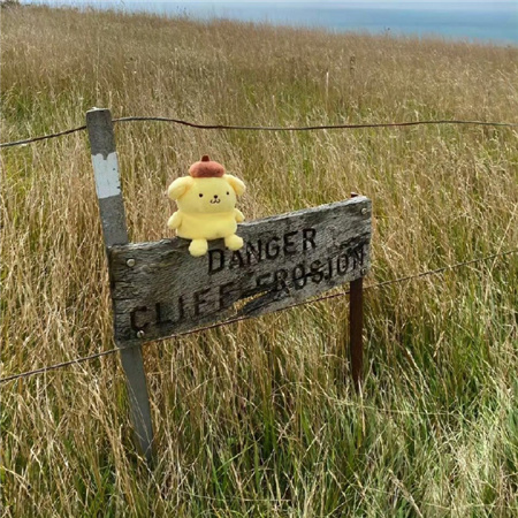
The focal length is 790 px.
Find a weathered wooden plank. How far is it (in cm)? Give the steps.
Location: (111, 240)
Edges: (97, 108), (149, 457)
Size in the image = √((149 - 97)² + (457 - 108)²) = 353 px
Real size ≈ 100.5 cm
Distance from the camera = focal length × real size / size in the image = 790 × 100.5 / 353 = 224.9 cm
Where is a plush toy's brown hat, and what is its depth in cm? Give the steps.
Location: (206, 168)
Edges: (189, 168), (223, 169)
Size in the image = √((223 - 189)² + (169 - 168)²) = 34 px
Real size ≈ 9.6 cm
Distance from the camera = focal length × real size / size in the image = 790 × 9.6 / 34 = 223.1 cm
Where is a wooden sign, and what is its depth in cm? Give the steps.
Location: (221, 274)
Edges: (111, 277), (370, 260)
Size in the image = √((370 - 111)² + (277 - 260)²) = 260 px
Real size ≈ 79.7 cm
Distance from the camera = focal length × real size / size in the image = 790 × 79.7 / 260 = 242.2 cm
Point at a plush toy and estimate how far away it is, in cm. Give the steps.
Location: (206, 206)
Edges: (204, 155), (206, 252)
Size in the image = √((206 - 204)² + (252 - 155)²) = 97 px
Real size ≈ 27.3 cm
Distance from the camera = focal length × real size / size in the image = 790 × 27.3 / 97 = 222.3 cm
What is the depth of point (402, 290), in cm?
323.7
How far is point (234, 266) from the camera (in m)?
2.411
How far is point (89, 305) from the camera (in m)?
3.134
